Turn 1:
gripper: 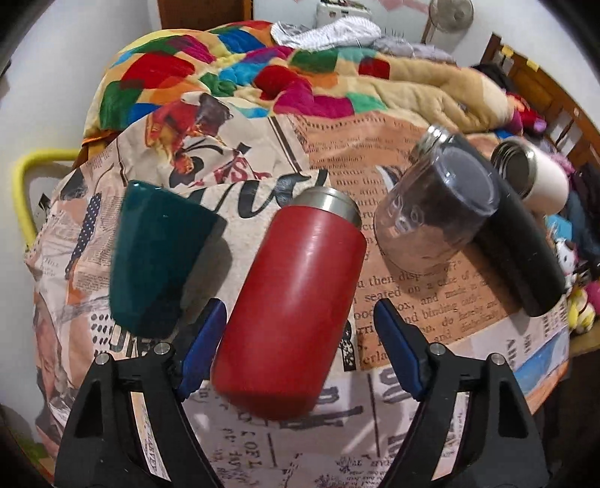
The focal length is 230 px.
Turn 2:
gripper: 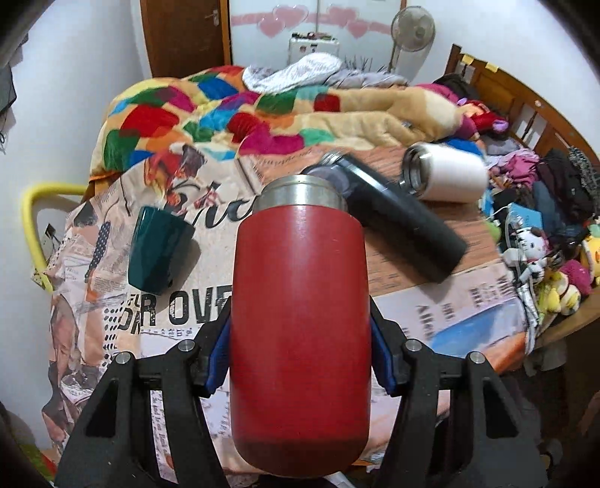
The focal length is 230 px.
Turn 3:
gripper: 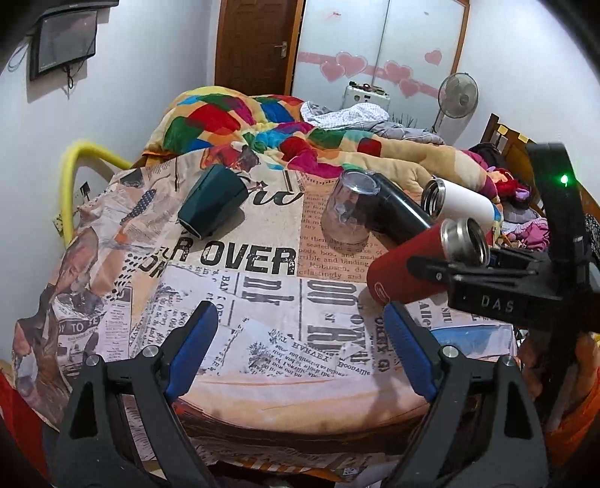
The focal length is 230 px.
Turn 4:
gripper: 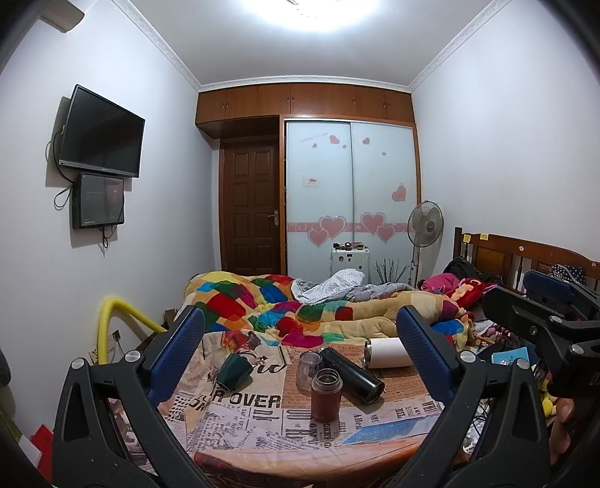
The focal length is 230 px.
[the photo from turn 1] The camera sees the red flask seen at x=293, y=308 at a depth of 9.0 cm.
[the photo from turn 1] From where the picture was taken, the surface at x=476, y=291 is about 16.0 cm away.
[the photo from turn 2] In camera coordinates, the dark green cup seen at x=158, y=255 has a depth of 20.6 cm.
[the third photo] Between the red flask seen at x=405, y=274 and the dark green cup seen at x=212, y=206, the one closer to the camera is the red flask.
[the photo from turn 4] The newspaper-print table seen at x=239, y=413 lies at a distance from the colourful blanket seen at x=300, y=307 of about 73.2 cm.
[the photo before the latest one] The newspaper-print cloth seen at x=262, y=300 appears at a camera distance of 24.7 cm.
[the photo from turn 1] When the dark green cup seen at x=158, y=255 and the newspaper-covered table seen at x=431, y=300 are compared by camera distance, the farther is the newspaper-covered table.
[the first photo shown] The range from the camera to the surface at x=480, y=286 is 16.2 cm.
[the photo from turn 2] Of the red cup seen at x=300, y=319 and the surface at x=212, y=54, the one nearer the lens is the red cup seen at x=300, y=319.
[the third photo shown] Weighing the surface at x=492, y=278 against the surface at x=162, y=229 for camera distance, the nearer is the surface at x=492, y=278.
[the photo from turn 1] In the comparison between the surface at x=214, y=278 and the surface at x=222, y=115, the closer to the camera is the surface at x=214, y=278.
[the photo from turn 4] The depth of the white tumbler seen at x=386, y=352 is 50.7 cm.
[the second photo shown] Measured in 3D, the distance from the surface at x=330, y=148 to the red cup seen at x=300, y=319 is 47.5 cm.
